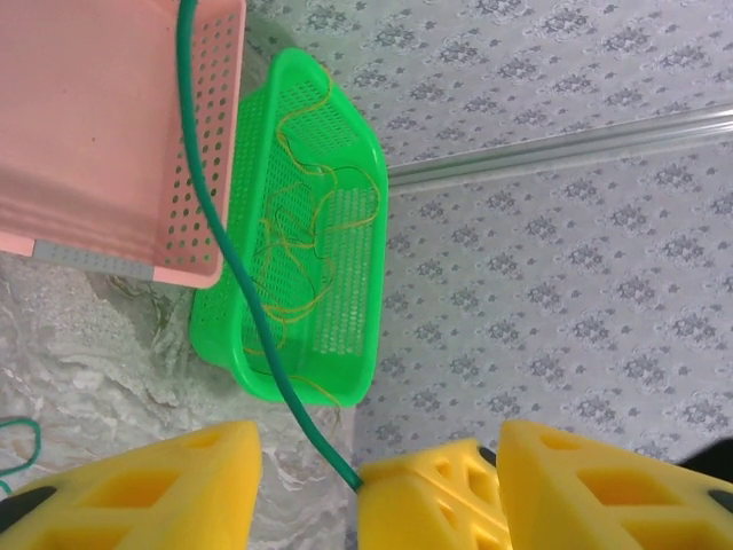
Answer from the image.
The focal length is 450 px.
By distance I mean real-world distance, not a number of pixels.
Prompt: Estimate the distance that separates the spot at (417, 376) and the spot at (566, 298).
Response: 10.8 inches

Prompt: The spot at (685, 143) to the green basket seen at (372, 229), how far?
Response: 19.7 inches

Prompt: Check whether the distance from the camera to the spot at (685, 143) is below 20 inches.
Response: no

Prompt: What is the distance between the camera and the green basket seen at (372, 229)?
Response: 25.0 inches

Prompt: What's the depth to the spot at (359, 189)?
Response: 25.9 inches

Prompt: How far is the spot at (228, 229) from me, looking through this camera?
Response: 16.1 inches

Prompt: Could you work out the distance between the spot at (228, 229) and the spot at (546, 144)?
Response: 22.6 inches

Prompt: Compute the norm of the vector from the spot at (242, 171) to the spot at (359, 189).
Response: 10.2 inches

